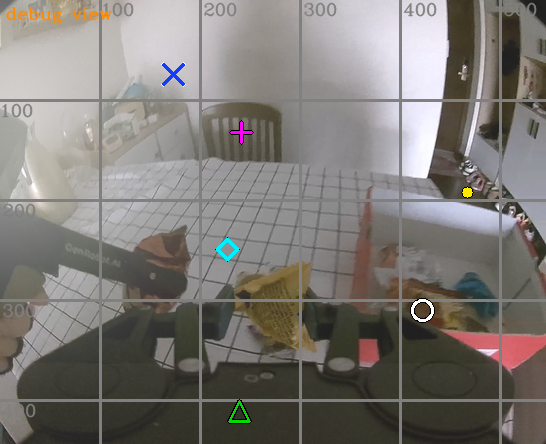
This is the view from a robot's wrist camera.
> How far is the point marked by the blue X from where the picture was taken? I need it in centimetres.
About 106.6 centimetres
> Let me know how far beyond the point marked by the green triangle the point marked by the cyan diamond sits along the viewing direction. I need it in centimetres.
About 37.8 centimetres
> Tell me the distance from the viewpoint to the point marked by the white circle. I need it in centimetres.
About 24.5 centimetres
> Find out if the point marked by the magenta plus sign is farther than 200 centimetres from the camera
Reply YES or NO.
NO
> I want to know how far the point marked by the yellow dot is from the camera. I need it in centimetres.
About 180.8 centimetres
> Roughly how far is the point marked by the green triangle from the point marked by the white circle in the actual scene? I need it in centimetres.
About 28.0 centimetres
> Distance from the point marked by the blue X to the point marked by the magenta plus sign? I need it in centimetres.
About 49.3 centimetres
